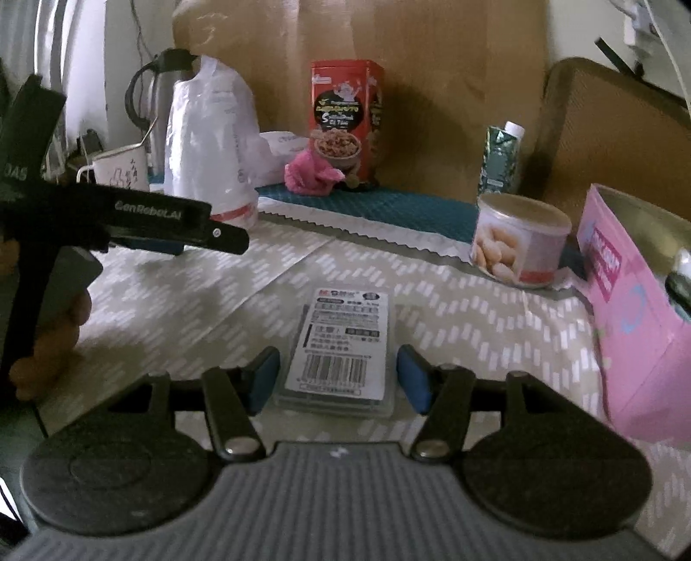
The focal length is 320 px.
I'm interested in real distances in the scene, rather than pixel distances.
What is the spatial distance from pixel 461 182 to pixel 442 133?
8.3cm

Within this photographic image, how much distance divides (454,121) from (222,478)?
508mm

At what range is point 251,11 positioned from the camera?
457 millimetres

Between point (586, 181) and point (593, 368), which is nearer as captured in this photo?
point (593, 368)

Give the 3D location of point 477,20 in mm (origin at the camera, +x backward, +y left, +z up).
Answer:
(-320, -205, 372)

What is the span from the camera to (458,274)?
238 mm

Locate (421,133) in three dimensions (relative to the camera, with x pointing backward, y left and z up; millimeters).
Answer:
(-458, -134, 226)

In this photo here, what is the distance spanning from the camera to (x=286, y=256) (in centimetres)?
26.0

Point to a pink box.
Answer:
[639,311]

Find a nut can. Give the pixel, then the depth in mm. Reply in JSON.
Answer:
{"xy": [518, 237], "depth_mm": 208}

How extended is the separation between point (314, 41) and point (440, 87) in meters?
0.237

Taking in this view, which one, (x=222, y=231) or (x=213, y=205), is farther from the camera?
(x=213, y=205)

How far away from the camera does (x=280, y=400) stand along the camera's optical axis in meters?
0.143

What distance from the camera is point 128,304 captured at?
201mm

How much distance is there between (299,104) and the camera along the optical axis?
0.531 meters

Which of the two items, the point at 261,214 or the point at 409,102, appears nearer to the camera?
the point at 261,214

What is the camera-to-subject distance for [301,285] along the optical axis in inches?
8.84

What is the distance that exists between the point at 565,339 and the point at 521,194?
13.06 inches

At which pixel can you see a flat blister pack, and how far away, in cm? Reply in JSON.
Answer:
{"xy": [341, 345], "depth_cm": 14.9}

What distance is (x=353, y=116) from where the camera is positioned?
39.0 centimetres
